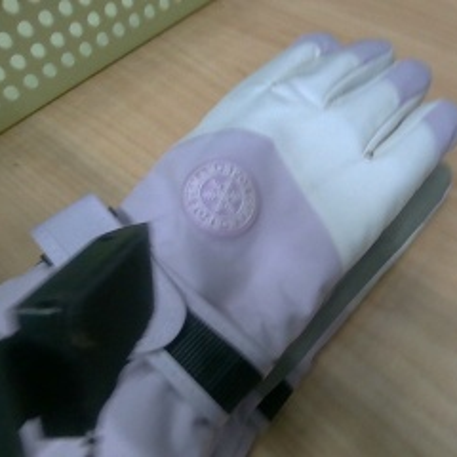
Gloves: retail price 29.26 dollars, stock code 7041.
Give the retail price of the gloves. 29.26 dollars
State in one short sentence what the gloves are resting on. The gloves are resting on a light wooden surface.
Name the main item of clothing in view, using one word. Gloves
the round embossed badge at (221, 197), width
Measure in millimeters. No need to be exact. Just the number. 27
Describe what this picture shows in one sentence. A pair of white and light purple padded gloves with black straps lies on a wooden surface near a perforated yellowish container, with a dark gripper part at the lower left.
